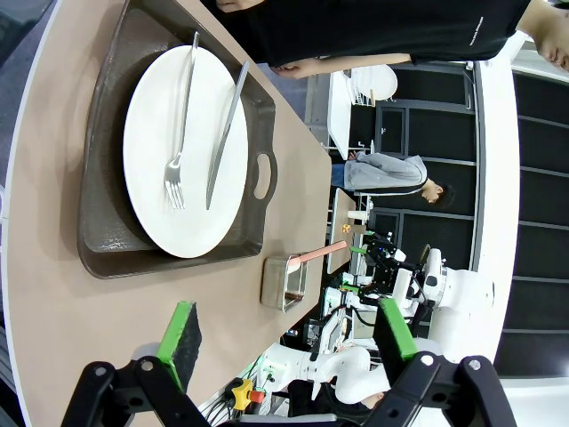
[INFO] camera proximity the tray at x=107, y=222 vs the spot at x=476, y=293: the tray at x=107, y=222
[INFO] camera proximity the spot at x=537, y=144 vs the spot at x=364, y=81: the spot at x=364, y=81
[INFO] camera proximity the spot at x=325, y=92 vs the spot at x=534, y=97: the spot at x=325, y=92
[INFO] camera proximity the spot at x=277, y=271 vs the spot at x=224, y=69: the spot at x=224, y=69
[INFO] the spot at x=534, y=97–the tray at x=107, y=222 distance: 5.130 meters
